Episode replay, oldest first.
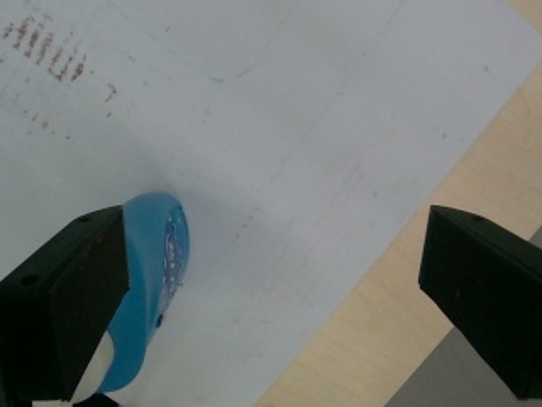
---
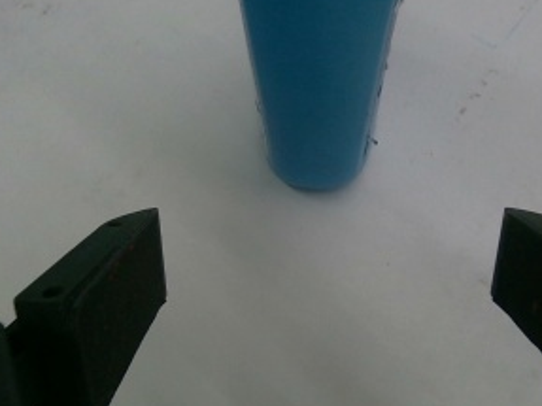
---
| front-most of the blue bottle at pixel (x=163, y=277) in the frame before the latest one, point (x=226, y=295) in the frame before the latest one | the blue bottle at pixel (x=163, y=277) in the frame before the latest one |
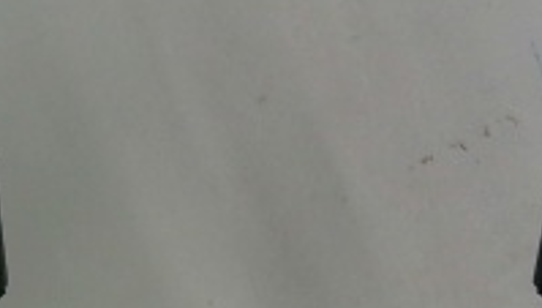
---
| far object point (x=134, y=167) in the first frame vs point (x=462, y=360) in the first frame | point (x=462, y=360) in the first frame |
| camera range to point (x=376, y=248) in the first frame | 34.6 cm |
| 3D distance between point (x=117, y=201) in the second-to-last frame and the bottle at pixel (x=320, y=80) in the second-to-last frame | 11.6 cm |
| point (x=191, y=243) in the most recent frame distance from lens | 19.6 cm |
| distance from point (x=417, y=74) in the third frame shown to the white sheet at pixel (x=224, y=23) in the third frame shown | 6.4 cm |
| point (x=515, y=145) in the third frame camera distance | 19.9 cm |
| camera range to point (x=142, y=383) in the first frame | 34.7 cm |
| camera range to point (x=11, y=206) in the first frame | 31.2 cm |
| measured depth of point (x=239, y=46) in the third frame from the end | 30.9 cm |
